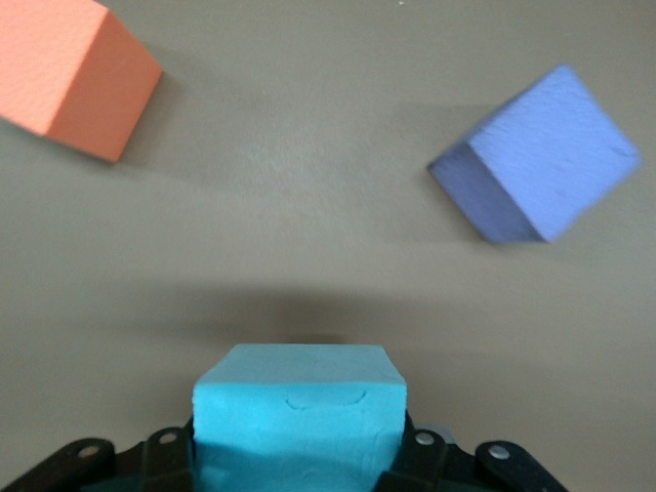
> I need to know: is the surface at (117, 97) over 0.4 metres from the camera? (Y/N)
N
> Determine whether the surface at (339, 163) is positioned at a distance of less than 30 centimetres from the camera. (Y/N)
Y
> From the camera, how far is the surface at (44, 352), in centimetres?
22.2
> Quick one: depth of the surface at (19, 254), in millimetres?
220
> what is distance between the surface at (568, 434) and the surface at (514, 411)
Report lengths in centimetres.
3.8
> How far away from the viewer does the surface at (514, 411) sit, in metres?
0.240
